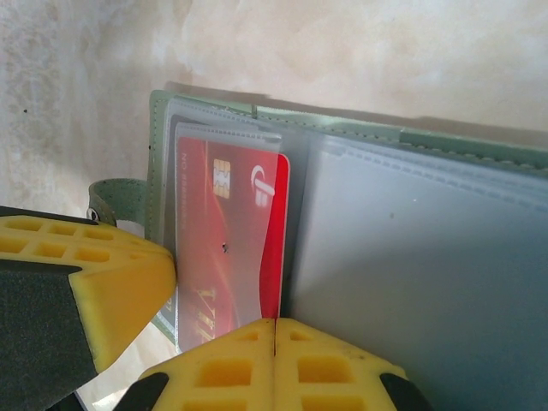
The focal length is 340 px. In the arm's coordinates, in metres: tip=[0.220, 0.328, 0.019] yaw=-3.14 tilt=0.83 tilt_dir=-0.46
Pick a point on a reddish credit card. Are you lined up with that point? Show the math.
Reddish credit card: at (231, 186)
Spot straight below the gripper: (285, 331)
Offset right in the picture ≈ -0.019 m
Offset up in the picture ≈ 0.041 m
Picture right, in the arm's axes = (cos(yaw), sin(yaw)) = (cos(-3.14), sin(-3.14)) = (-1.000, -0.002)
Picture up, in the arm's axes = (-sin(yaw), cos(yaw)) = (0.002, -1.000)
Move = offset right × picture right + offset up × picture up = -0.019 × (-1.000, -0.002) + 0.041 × (0.002, -1.000) = (0.019, -0.041) m
New position = tip + move = (0.220, 0.328) + (0.019, -0.041) = (0.239, 0.287) m
Distance to move = √(0.019² + (-0.041)²) = 0.045 m
Lined up (within 0.02 m)? 0.045 ≥ 0.02, so no
